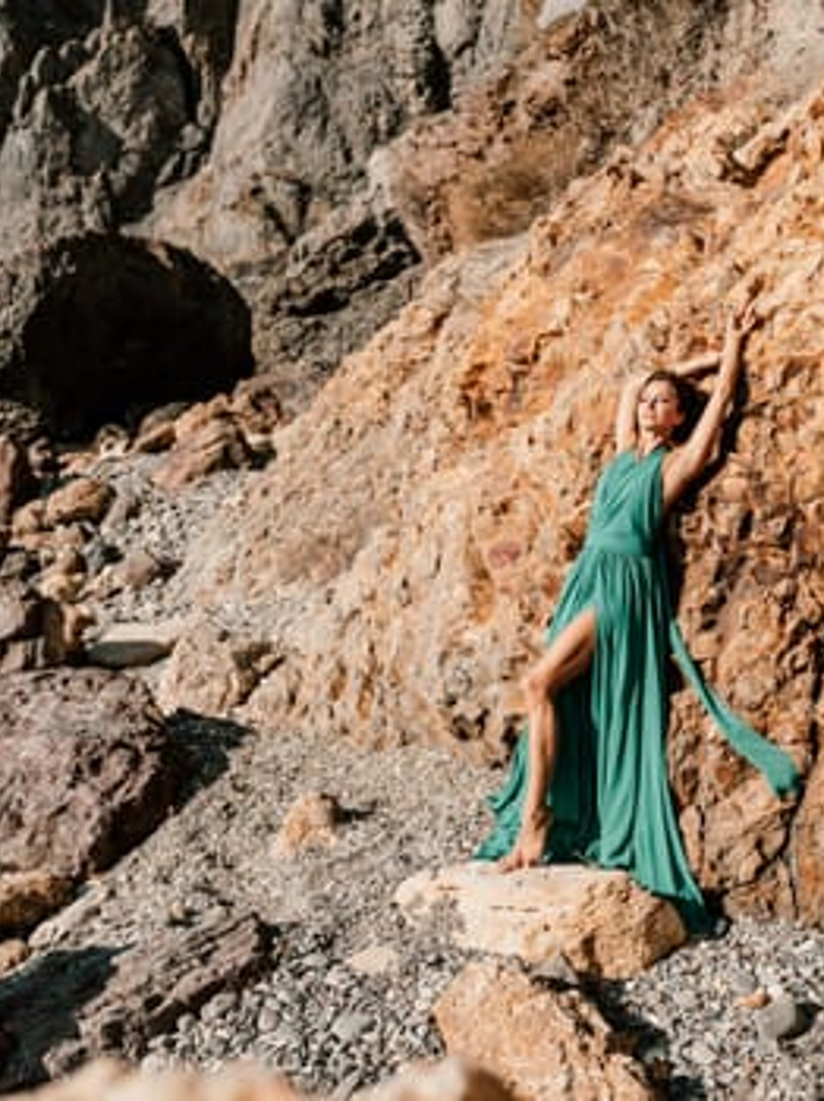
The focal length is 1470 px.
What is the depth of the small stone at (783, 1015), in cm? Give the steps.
Edges: (758, 1017), (814, 1017)
Real size ≈ 27.6 cm
Size in pixels = 814 - 758 = 56 px
Depth = focal length * real size / size in pixels = 1470 * 27.6 / 56 = 724.5 cm
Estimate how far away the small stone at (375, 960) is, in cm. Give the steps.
Edges: (346, 965), (399, 956)
Real size ≈ 28.7 cm
Size in pixels = sqrt((399 - 346)^2 + (965 - 956)^2) = 54 px
Depth = focal length * real size / size in pixels = 1470 * 28.7 / 54 = 781.3 cm
